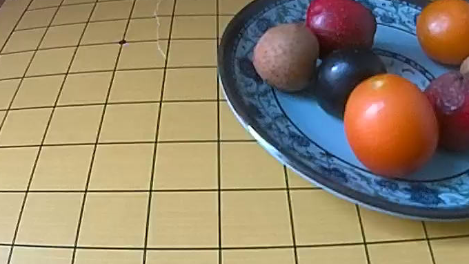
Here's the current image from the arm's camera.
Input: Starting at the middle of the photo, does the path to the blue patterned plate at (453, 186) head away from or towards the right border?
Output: towards
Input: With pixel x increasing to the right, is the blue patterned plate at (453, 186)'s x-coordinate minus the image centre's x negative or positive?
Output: positive
